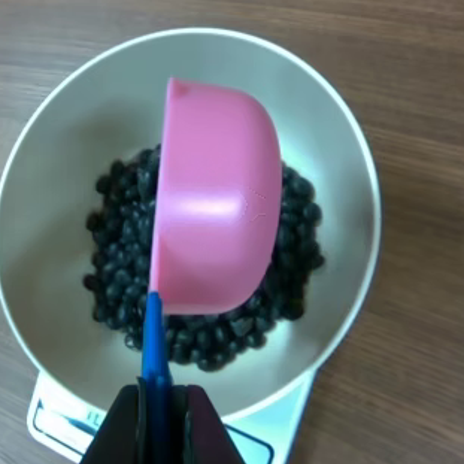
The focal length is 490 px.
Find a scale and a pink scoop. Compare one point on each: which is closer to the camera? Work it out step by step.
Scale: pixel (66, 421), depth ≈ 29.1 cm
Pink scoop: pixel (221, 170), depth ≈ 12.6 cm
Comparison: 12.6 < 29.1
Answer: pink scoop
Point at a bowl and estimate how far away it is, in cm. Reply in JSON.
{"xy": [96, 121], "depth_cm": 25.1}
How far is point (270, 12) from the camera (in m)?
0.310
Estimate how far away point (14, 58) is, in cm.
37.8
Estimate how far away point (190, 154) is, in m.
0.127
